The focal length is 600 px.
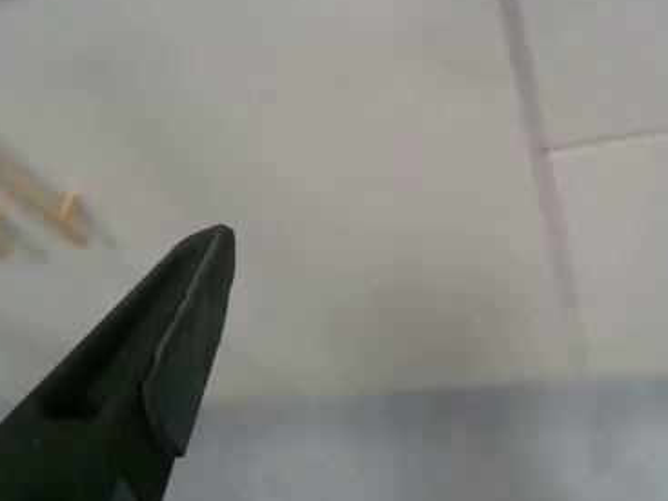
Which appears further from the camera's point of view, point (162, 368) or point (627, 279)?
point (627, 279)

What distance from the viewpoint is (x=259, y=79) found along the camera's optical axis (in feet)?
1.331

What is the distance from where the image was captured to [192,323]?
0.103m

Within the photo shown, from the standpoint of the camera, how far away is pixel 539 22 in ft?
1.117

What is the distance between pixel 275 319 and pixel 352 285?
0.126m

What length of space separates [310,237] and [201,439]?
2.120ft

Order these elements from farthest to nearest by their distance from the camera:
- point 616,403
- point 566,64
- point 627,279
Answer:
1. point 616,403
2. point 627,279
3. point 566,64

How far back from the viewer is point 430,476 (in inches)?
34.16

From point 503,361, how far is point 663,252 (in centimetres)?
27.1

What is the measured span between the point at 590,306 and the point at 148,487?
1.929 ft

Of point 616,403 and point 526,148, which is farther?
point 616,403

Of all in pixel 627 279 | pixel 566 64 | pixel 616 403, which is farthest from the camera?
pixel 616 403

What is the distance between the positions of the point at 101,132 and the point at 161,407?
0.421 m

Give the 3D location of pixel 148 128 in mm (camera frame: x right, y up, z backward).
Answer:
(-134, 90, -459)

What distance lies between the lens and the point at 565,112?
391 mm

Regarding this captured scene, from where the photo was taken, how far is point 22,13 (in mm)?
389

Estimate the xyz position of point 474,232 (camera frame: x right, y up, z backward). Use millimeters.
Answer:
(124, 16, -512)

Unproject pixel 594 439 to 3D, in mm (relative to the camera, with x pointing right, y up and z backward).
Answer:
(366, -268, -790)

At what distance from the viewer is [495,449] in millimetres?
844

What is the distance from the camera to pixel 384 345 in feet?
2.353

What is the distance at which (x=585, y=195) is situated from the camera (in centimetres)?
45.7

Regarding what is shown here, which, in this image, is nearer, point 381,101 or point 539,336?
point 381,101

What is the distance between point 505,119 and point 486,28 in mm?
75
